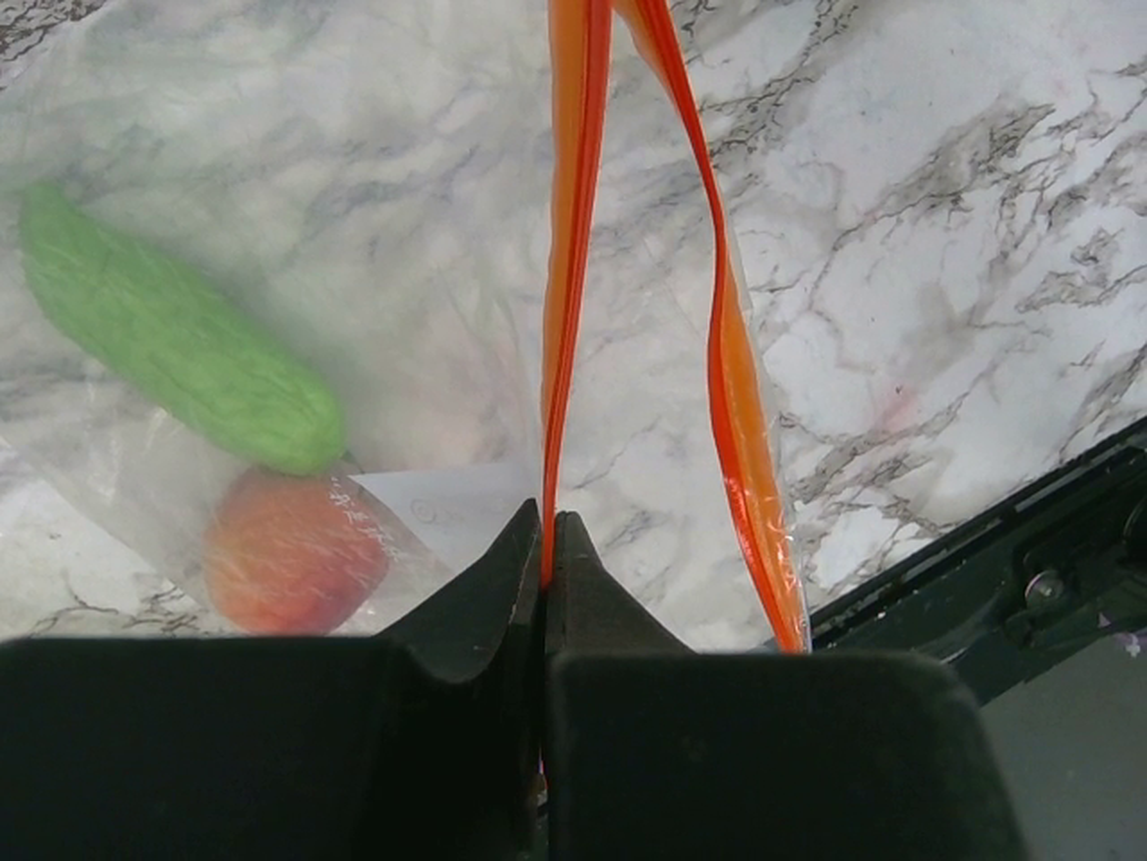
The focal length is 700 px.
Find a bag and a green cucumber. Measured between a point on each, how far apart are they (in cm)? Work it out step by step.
Bag: pixel (276, 214), depth ≈ 26.7 cm
Green cucumber: pixel (140, 313), depth ≈ 25.8 cm
Difference across the image ≈ 6.1 cm
Depth difference = 26.7 - 25.8 = 0.9 cm
Distance = √(difference across the image² + depth difference²) = √(6.1² + 0.9²) = 6.2 cm
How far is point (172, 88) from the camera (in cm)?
24.5
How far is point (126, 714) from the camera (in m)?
0.031
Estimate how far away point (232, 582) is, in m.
0.308
